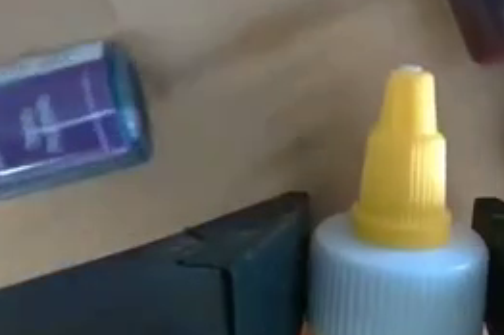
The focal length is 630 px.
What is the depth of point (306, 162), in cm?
10.2
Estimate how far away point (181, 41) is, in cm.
9.4
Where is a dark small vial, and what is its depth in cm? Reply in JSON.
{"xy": [47, 116], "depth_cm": 8.6}
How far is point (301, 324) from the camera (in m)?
0.09
